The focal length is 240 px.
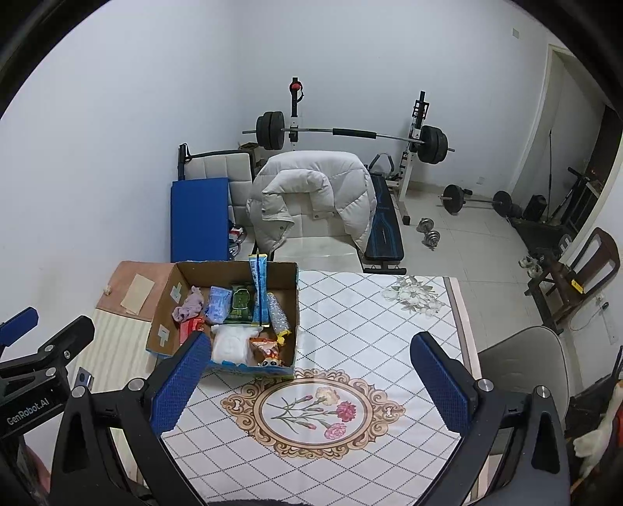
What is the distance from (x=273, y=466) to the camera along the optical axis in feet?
1.193

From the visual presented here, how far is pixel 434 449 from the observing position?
36.9cm

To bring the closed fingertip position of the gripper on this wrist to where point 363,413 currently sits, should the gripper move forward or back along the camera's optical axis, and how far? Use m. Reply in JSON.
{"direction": "forward", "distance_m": 0.315}

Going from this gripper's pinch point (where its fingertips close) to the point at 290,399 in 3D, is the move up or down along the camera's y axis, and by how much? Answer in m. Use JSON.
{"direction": "down", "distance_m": 0.264}

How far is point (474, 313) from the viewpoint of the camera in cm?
136.6

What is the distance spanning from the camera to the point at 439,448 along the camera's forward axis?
1.210ft

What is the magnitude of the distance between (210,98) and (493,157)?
273.0 centimetres

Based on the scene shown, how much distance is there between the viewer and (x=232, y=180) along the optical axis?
1.114m

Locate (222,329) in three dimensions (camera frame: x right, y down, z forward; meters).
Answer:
(-0.207, 0.152, 0.518)

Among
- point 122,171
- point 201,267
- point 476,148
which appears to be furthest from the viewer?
point 476,148

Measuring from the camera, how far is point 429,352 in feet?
0.296

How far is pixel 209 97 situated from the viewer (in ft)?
3.810

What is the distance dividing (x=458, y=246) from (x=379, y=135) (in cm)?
115.7

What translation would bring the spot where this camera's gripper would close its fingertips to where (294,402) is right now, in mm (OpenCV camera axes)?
(-37, 268, 335)

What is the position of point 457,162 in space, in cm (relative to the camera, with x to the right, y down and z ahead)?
(153.1, -105.5, 199.8)

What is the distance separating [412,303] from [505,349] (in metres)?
0.403

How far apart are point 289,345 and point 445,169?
95.92 inches

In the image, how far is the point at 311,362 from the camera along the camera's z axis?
1.729 ft

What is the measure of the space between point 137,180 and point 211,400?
87.1cm

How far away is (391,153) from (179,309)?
216.6 centimetres

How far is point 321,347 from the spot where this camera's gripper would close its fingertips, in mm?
454

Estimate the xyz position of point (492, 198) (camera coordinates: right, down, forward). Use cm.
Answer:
(223.6, -80.1, 223.5)

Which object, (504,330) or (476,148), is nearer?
(504,330)

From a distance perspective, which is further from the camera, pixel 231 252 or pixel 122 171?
pixel 231 252

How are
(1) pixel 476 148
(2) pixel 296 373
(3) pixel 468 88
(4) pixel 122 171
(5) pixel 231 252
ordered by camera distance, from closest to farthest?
(2) pixel 296 373 → (4) pixel 122 171 → (5) pixel 231 252 → (3) pixel 468 88 → (1) pixel 476 148

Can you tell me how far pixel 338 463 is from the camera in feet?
1.215

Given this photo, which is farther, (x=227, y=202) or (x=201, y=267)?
(x=227, y=202)
